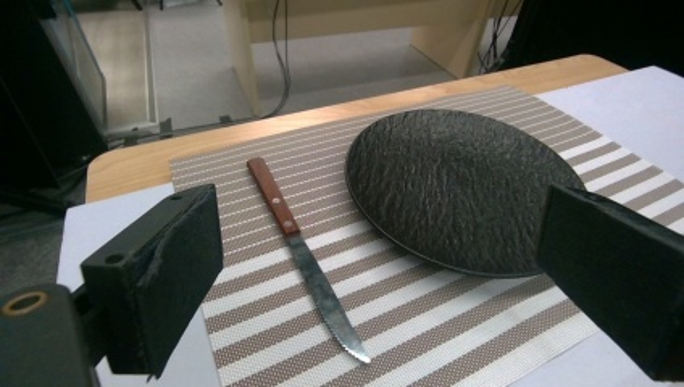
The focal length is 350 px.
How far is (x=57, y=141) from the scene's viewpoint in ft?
3.778

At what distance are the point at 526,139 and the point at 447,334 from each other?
0.224 m

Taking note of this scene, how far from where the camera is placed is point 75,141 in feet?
3.887

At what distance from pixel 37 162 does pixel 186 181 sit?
1.040 meters

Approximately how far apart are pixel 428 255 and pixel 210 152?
0.774 feet

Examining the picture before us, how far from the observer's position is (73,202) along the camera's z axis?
1.135 m

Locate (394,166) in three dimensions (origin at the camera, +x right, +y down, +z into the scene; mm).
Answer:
(48, -25, 325)

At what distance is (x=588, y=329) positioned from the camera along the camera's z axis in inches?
9.22

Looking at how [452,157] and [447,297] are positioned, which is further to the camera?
[452,157]

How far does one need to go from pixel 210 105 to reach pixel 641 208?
1.671m

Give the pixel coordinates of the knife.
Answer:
(302, 258)

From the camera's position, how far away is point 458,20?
1765mm

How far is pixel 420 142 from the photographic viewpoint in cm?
35.1

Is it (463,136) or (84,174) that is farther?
(84,174)

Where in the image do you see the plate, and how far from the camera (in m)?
(460, 186), 0.316 m

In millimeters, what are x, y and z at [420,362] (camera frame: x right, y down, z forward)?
(48, 103, 213)

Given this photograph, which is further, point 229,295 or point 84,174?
point 84,174

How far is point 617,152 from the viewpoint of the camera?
0.380 meters

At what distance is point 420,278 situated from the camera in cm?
25.6
